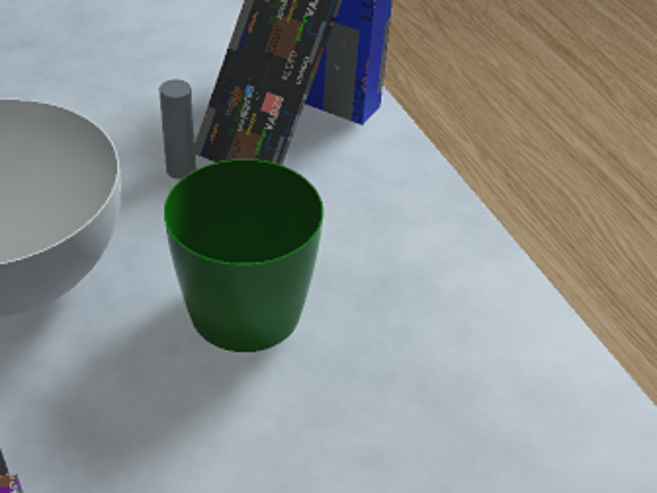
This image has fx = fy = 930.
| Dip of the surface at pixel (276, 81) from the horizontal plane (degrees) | 51 |
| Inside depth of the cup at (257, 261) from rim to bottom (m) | 0.077 |
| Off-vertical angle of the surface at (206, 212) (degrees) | 6 |
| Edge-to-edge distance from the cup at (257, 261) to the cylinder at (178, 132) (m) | 0.093 |
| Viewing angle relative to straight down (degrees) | 47 |
